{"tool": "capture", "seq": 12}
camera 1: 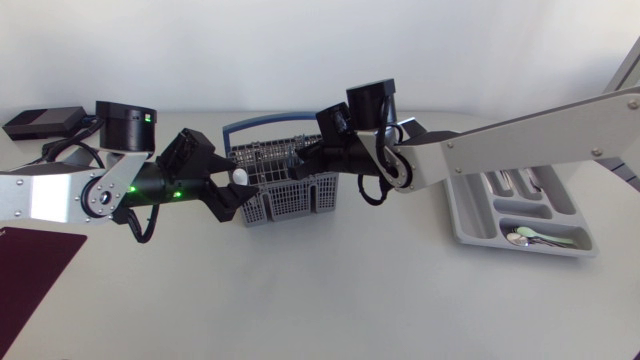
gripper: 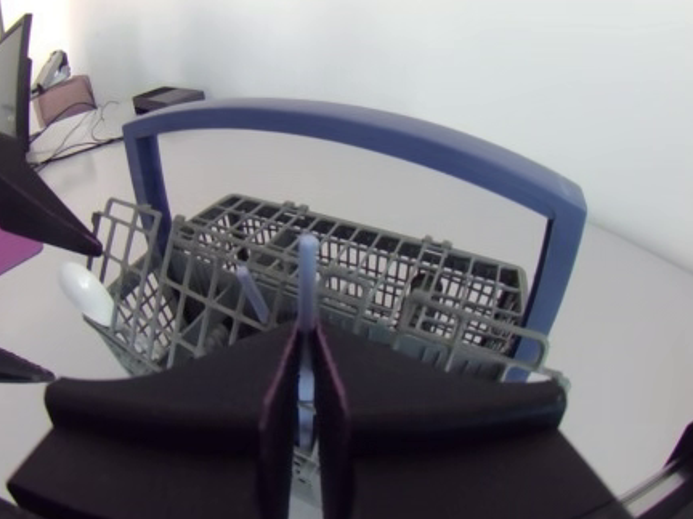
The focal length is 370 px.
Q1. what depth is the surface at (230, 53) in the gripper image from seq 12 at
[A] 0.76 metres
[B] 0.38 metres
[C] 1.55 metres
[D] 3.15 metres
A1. [A]

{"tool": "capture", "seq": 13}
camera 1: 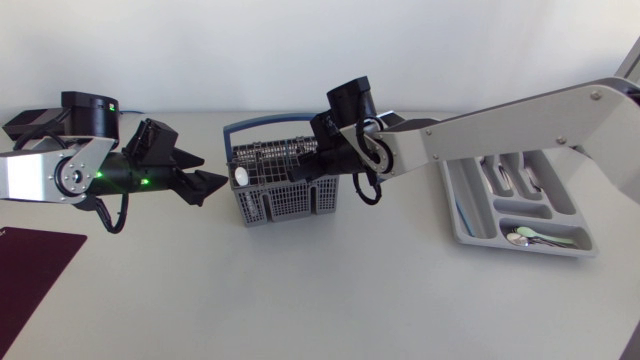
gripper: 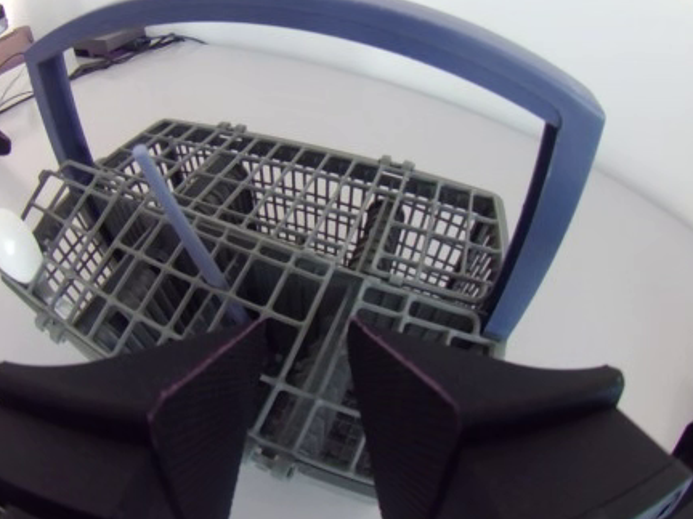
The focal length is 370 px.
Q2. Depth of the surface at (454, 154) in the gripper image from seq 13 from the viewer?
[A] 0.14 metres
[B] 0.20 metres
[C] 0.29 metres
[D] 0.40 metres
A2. [D]

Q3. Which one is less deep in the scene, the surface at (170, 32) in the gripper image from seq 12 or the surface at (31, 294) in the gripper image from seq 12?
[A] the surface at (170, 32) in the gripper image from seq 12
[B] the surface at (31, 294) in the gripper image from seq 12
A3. [B]

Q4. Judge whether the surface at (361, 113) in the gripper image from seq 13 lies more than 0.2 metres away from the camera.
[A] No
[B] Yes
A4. [B]

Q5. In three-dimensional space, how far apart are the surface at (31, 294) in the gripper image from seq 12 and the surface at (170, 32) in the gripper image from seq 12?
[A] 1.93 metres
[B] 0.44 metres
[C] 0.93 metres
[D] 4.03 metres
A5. [C]

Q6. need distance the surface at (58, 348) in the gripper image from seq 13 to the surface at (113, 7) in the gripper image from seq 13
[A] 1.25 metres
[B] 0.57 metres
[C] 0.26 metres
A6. [C]

